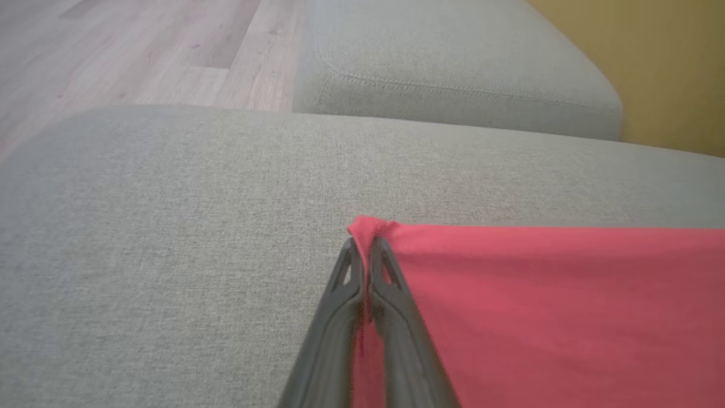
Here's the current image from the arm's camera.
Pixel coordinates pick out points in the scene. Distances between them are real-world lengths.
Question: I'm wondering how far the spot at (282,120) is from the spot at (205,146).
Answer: About 2.7 in.

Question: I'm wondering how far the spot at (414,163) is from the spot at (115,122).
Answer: About 10.1 in.

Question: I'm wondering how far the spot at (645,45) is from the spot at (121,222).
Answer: About 31.0 in.

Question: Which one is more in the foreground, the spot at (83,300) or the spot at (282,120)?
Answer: That would be the spot at (83,300).

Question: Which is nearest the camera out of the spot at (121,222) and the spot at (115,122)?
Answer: The closer one is the spot at (121,222).

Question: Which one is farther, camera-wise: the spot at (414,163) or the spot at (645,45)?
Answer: The spot at (645,45), it's more distant.

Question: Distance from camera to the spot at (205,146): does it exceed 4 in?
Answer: yes

